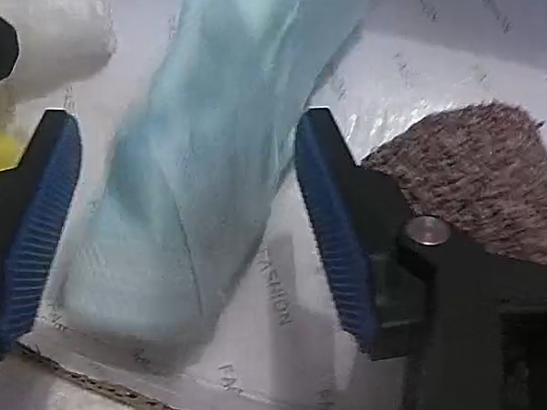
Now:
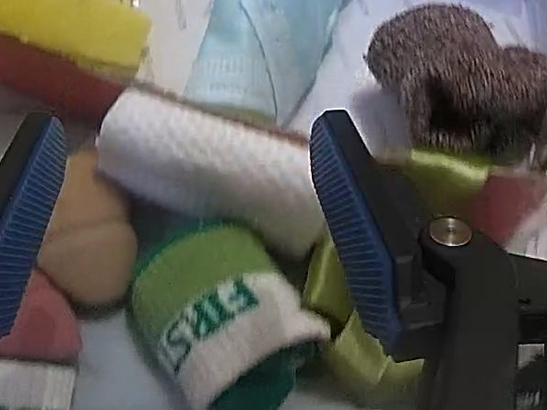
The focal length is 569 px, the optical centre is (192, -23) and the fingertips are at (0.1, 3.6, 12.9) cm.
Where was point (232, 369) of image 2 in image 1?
out of view
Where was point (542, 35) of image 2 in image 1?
out of view
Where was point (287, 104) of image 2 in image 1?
[217, 289]
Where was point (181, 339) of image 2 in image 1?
out of view
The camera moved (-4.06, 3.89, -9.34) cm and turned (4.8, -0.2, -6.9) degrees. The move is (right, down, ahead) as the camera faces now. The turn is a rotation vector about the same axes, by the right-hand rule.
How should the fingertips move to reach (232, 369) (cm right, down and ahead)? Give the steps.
Match in image 1: out of view, so can't triangulate
Estimated depth ≈ 12.7 cm
Right of the camera ≈ 1.1 cm
Down from the camera ≈ 10.6 cm
Offset = (right, down, depth) - fingertips = (1.1, 10.6, 12.7) - (0.1, 3.6, 12.9) = (1.0, 7.0, -0.2) cm
Between the fingers? no
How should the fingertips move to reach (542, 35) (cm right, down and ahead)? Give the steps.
Match in image 1: out of view, so can't triangulate
Estimated depth ≈ 22.3 cm
Right of the camera ≈ 16.0 cm
Down from the camera ≈ 2.6 cm
Offset = (right, down, depth) - fingertips = (16.0, 2.6, 22.3) - (0.1, 3.6, 12.9) = (15.9, -1.0, 9.4) cm
Between the fingers? no
